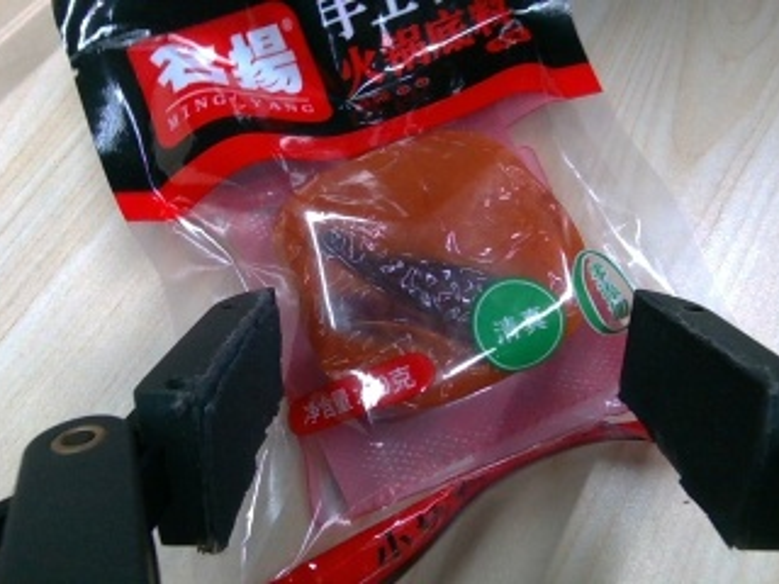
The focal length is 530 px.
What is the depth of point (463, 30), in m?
0.130
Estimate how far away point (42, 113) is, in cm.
13.8
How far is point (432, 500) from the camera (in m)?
0.092
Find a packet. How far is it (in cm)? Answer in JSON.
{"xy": [351, 164], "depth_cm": 10.0}
